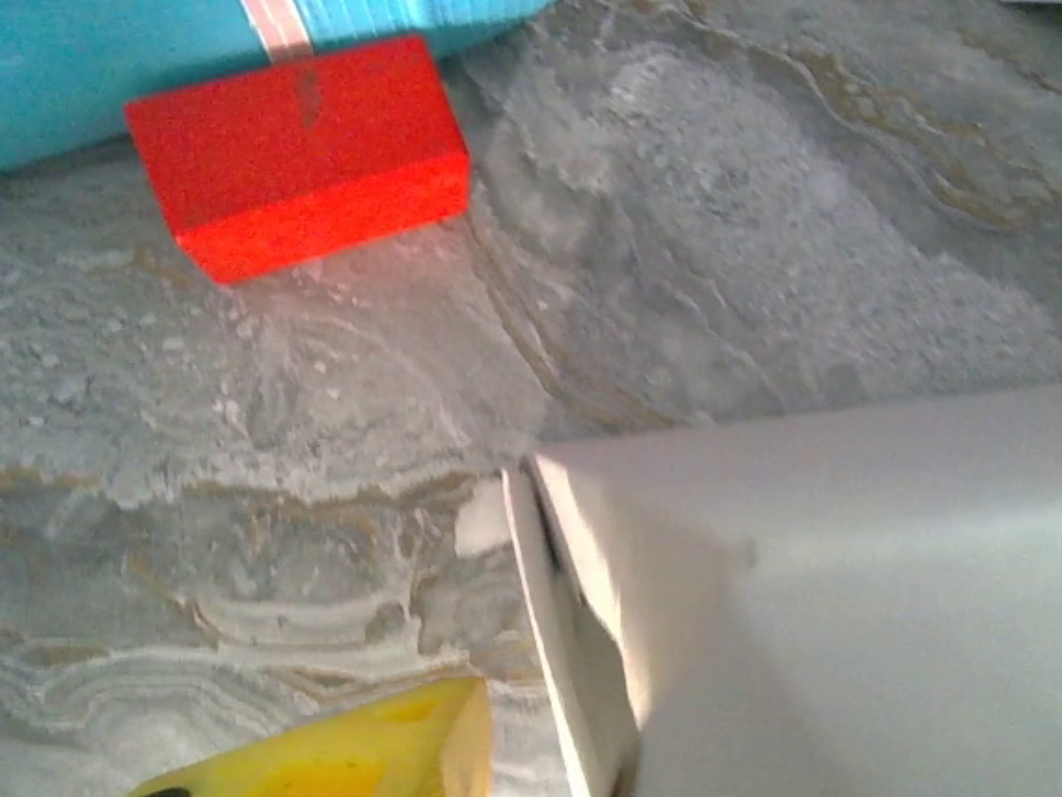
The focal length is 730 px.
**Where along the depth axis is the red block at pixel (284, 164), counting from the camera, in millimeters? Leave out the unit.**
142

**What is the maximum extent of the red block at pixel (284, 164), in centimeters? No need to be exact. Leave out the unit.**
6

